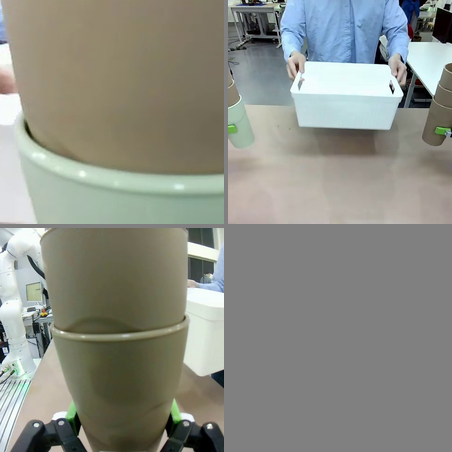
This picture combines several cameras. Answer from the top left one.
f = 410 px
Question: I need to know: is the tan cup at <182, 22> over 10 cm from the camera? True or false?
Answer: False.

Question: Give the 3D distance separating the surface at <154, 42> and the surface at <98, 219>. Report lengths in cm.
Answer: ~3 cm.

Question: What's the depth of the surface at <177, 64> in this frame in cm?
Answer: ~5 cm.

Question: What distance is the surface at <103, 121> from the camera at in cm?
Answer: ~6 cm.

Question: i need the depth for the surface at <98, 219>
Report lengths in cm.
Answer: ~7 cm.

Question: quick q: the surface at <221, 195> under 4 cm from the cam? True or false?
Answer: False.

